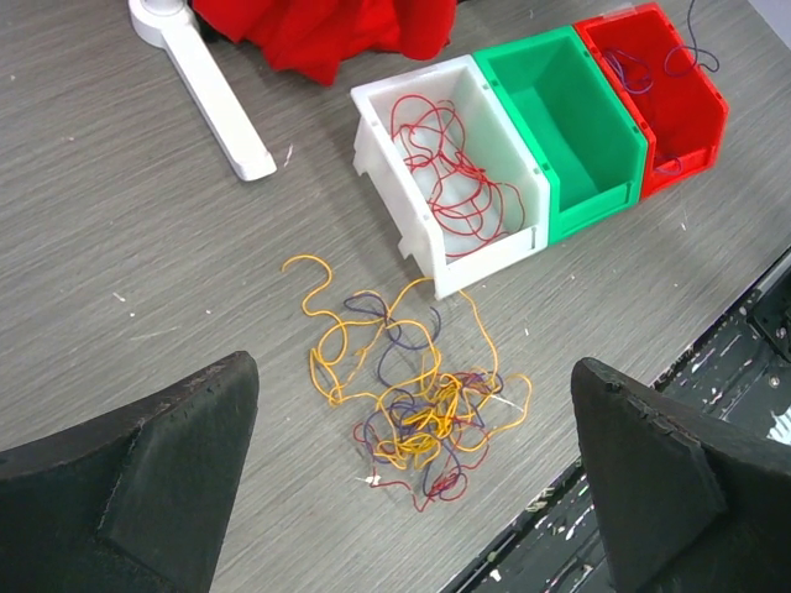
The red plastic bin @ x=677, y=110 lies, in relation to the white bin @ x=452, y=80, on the right side of it in the image.
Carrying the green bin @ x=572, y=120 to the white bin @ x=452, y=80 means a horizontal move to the left in the frame.
